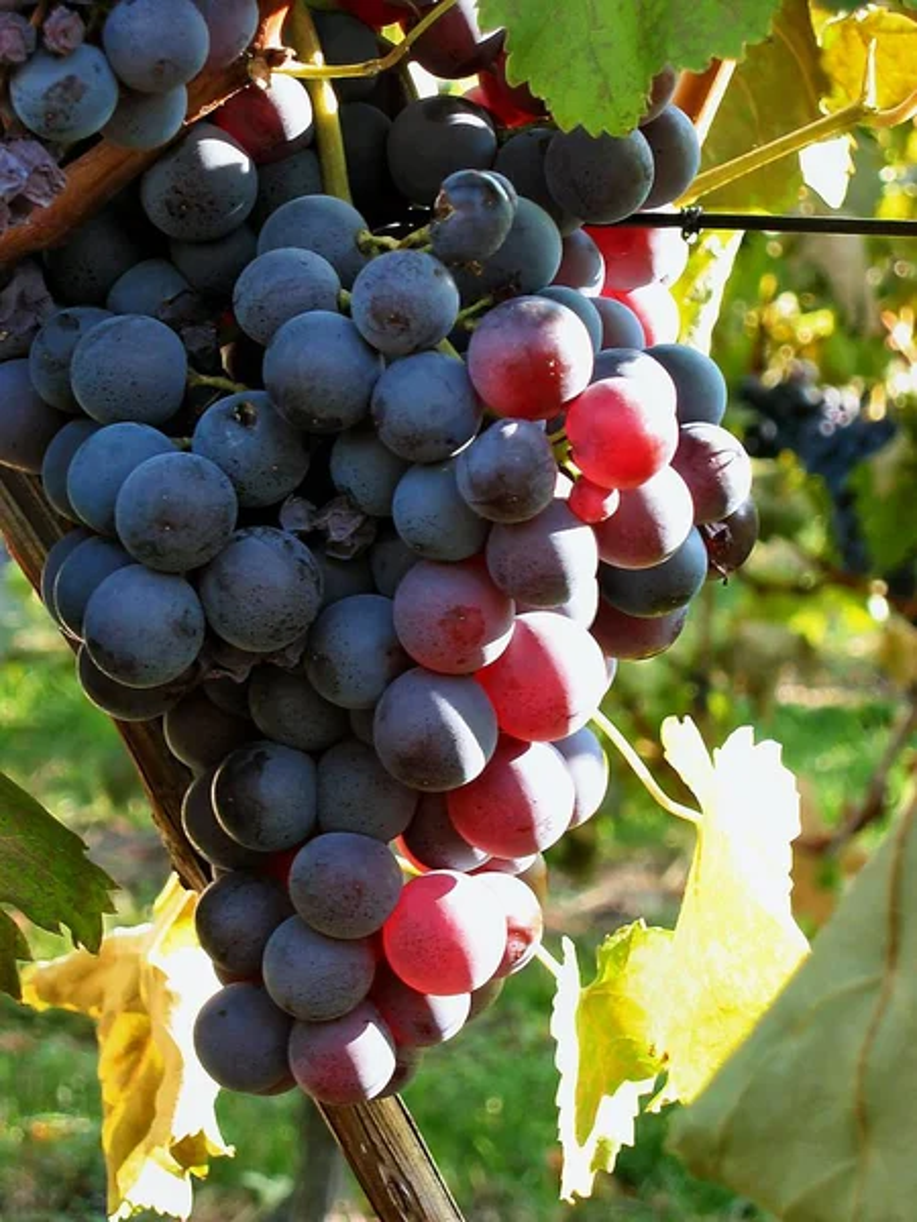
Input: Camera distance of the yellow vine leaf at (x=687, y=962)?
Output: About 39.4 cm.
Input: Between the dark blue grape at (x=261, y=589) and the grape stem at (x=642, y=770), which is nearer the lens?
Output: The dark blue grape.
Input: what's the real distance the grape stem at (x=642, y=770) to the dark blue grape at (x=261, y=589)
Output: About 9.6 cm.
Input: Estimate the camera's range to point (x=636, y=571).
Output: About 35.2 cm.
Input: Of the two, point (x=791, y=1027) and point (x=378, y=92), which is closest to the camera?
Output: Point (x=791, y=1027).
